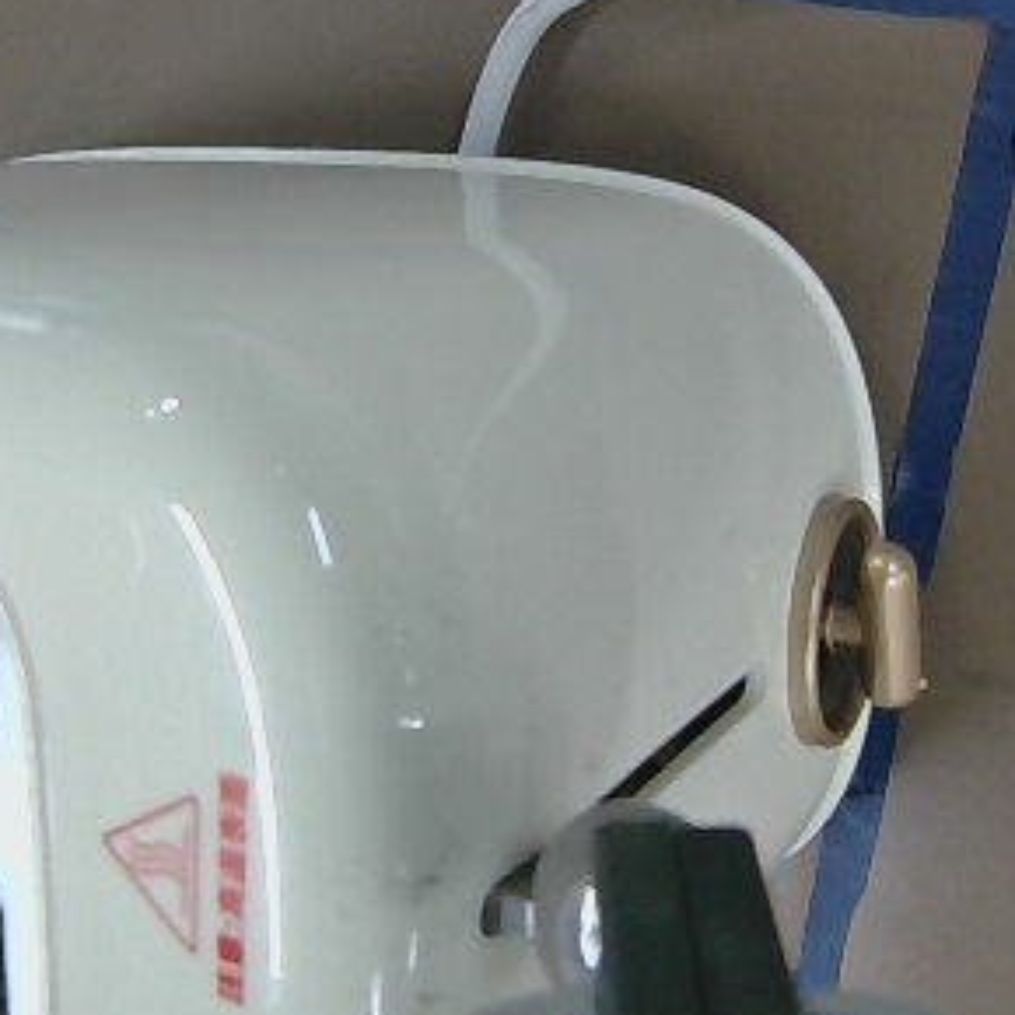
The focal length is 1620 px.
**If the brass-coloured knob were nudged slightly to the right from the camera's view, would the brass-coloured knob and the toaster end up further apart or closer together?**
Further apart

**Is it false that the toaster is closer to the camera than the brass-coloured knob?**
No

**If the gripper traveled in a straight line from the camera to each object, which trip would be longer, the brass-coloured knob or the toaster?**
The brass-coloured knob

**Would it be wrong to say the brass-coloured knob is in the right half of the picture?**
No

